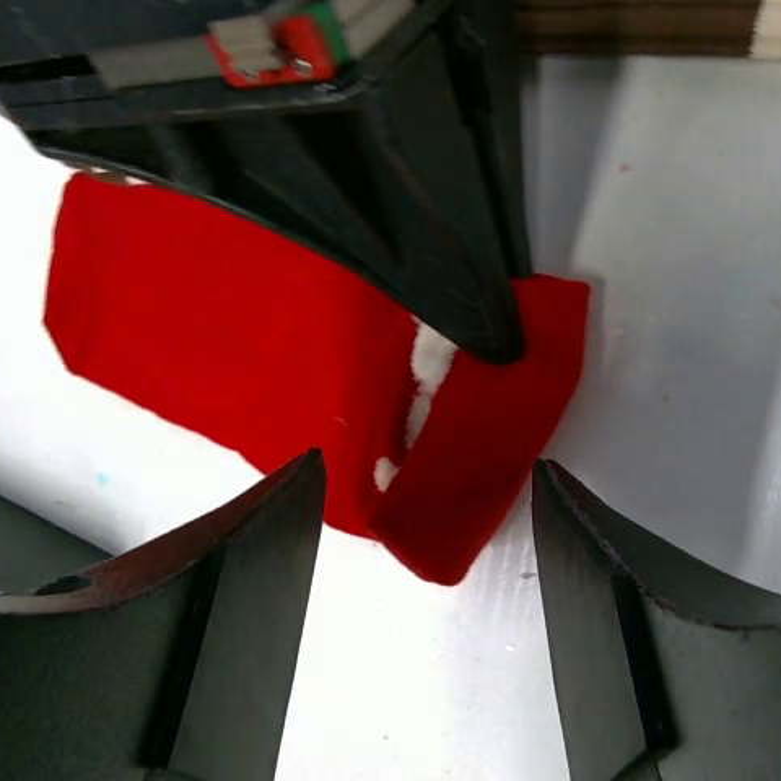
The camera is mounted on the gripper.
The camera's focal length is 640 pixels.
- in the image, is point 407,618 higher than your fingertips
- No.
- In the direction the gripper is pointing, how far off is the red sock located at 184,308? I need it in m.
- About 0.082 meters.
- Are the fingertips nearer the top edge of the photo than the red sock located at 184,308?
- No.
